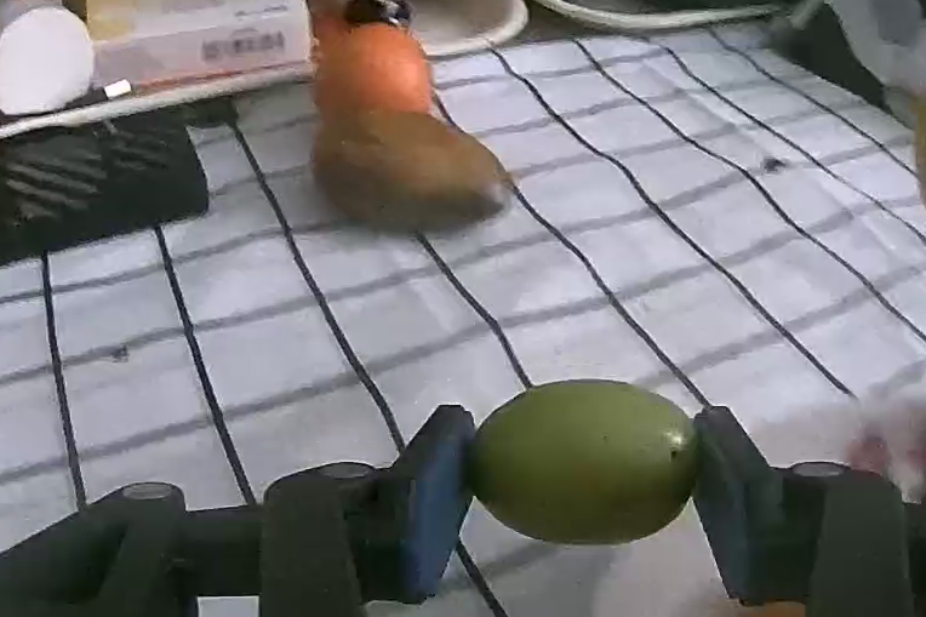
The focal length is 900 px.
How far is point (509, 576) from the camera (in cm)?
21.6
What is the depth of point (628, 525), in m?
0.13
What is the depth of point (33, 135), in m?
0.33
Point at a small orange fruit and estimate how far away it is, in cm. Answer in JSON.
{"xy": [365, 68], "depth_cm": 34.7}
